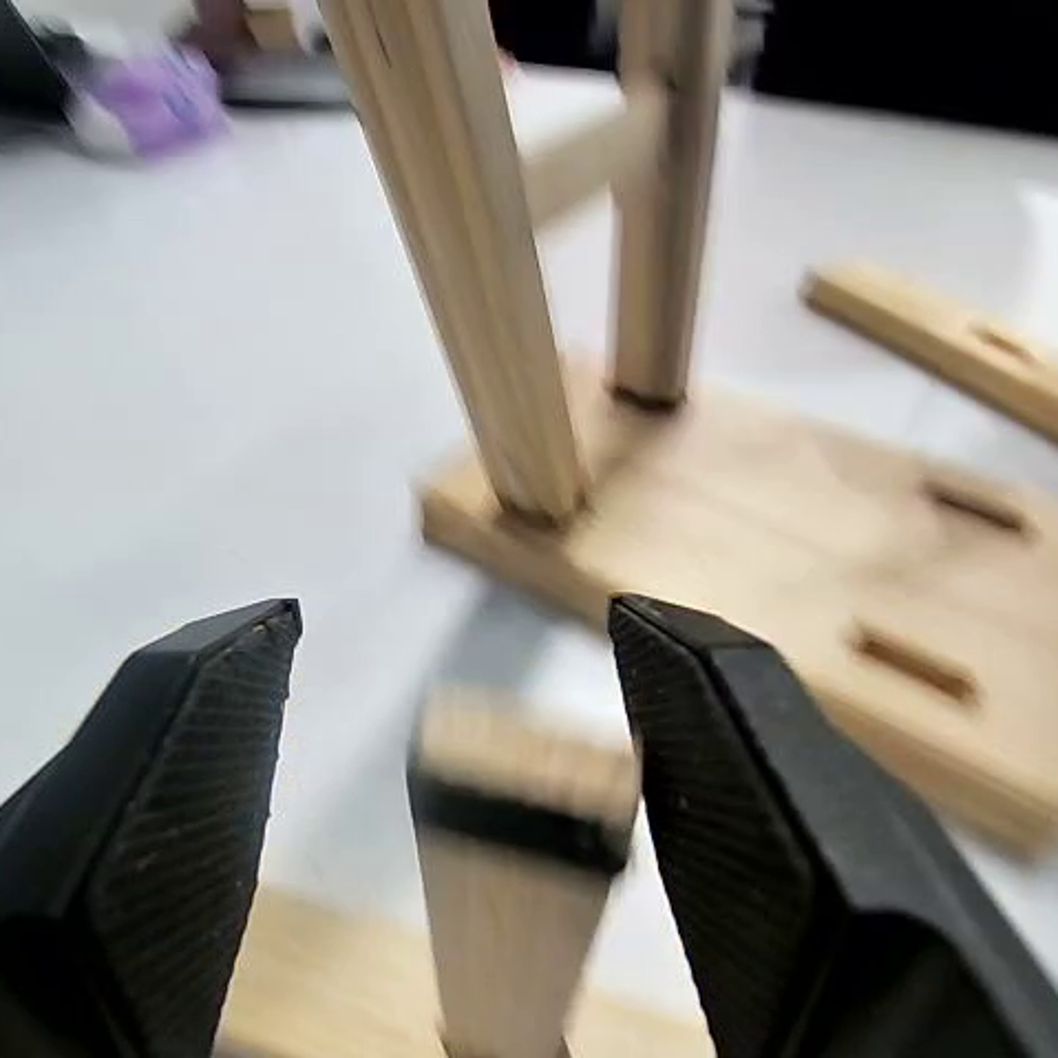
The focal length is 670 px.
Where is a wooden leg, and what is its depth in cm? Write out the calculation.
Pixel: (526, 809)
Edges: (422, 866), (601, 914)
Span in the image = √((601 − 422)² + (914 − 866)²) = 185 px
Real span ≈ 2.2 cm
Distance from the camera = focal length × real span ÷ span in the image = 670 × 2.2 ÷ 185 = 8.0 cm
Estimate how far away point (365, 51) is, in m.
0.16
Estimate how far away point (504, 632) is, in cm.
25.1
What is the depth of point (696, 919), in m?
0.07
